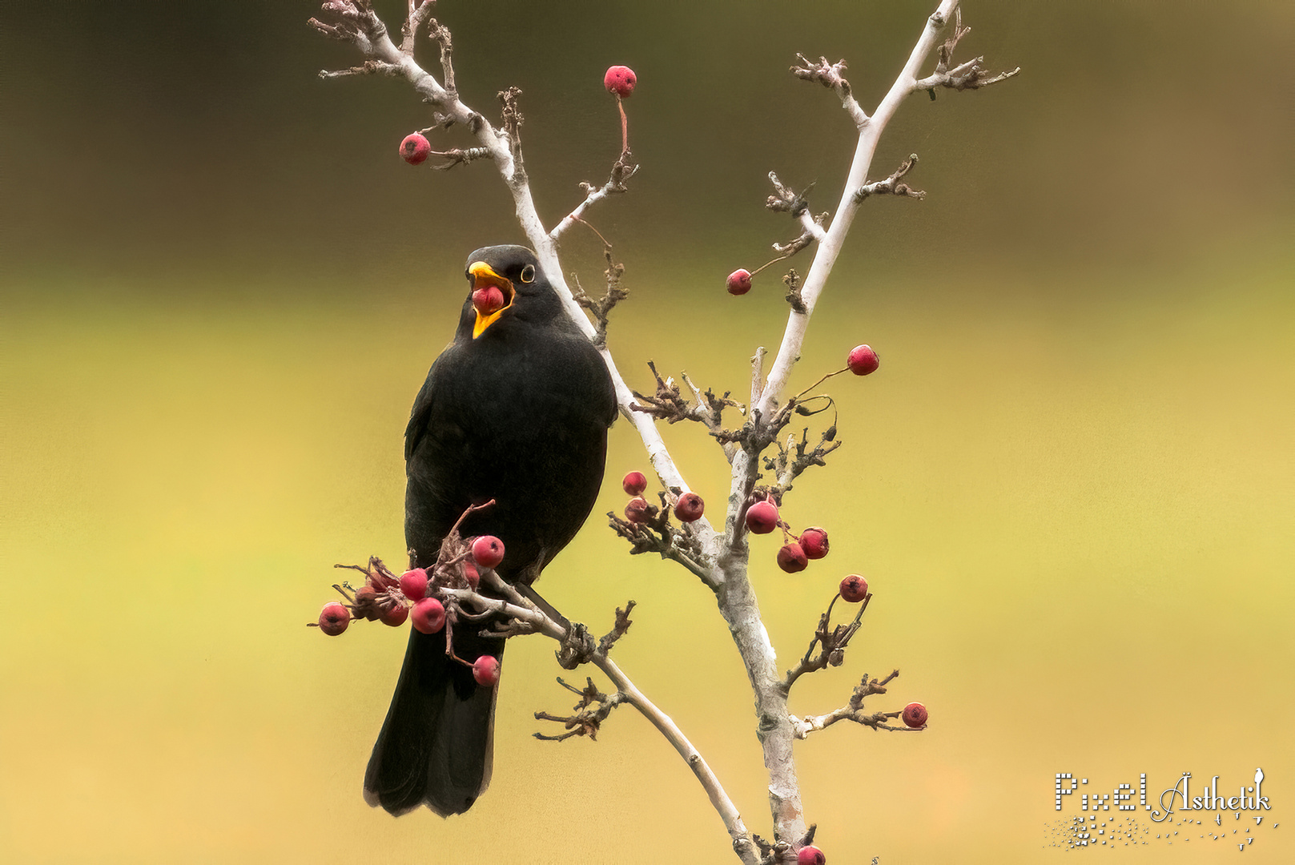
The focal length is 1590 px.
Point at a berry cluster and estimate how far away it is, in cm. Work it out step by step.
Position in the image: (416, 594)
Edge pixels: (307, 623), (501, 561)
Size in pixels = sqrt((501 - 307)**2 + (623 - 561)**2) = 204 px
Real size ~ 7.2 cm
Distance from the camera = focal length * real size / size in pixels = 1590 * 7.2 / 204 = 56.1 cm
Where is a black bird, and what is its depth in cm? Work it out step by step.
Position in the image: (535, 483)
Edge pixels: (415, 806), (535, 258)
Size in pixels = sqrt((535 - 415)**2 + (806 - 258)**2) = 561 px
Real size ~ 25.4 cm
Distance from the camera = focal length * real size / size in pixels = 1590 * 25.4 / 561 = 72.0 cm
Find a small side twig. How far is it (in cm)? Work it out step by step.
Position in the image: (855, 711)
Edge pixels: (793, 724), (902, 713)
Size in pixels = sqrt((902 - 793)**2 + (724 - 713)**2) = 110 px
Real size ~ 4.3 cm
Distance from the camera = focal length * real size / size in pixels = 1590 * 4.3 / 110 = 62.2 cm
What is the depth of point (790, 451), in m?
0.638
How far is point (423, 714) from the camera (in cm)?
78.3
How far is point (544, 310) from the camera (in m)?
0.712
